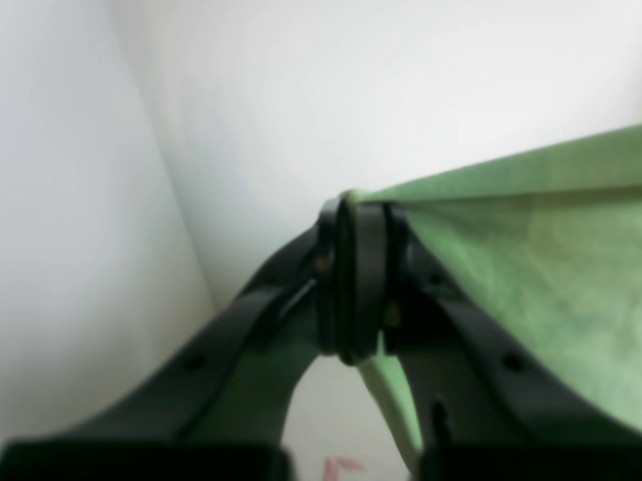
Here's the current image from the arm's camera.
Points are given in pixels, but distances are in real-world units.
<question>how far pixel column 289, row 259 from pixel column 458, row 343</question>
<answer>The Euclidean distance from pixel column 289, row 259 to pixel column 458, row 343 measures 0.047m.</answer>
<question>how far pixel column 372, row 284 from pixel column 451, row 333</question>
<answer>The Euclidean distance from pixel column 372, row 284 to pixel column 451, row 333 measures 0.030m.</answer>
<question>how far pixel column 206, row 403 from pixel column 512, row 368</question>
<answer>The Euclidean distance from pixel column 206, row 403 to pixel column 512, row 368 measures 0.051m.</answer>
